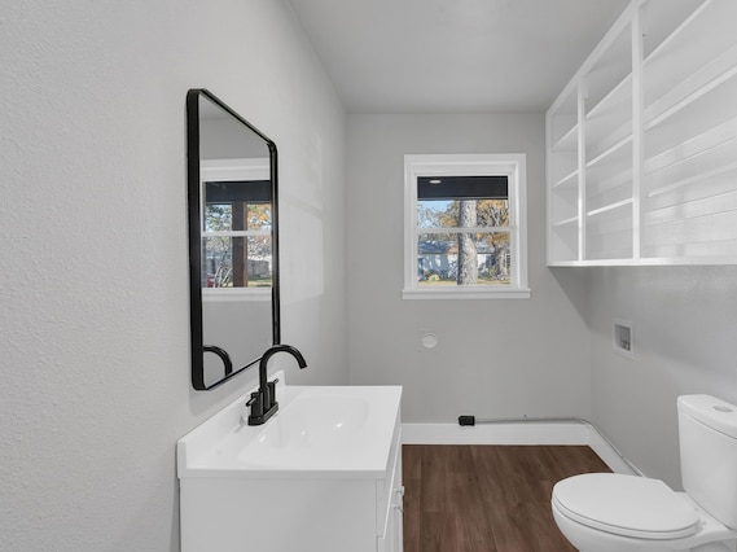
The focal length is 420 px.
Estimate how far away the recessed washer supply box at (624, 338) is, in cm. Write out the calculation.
Edge pixels: (623, 322), (624, 356)
Real size: about 21.4 cm
Apparent size = sqrt((624 - 623)^2 + (356 - 322)^2) = 34 px
Distance from the camera = focal length * real size / apparent size = 420 * 21.4 / 34 = 264.4 cm
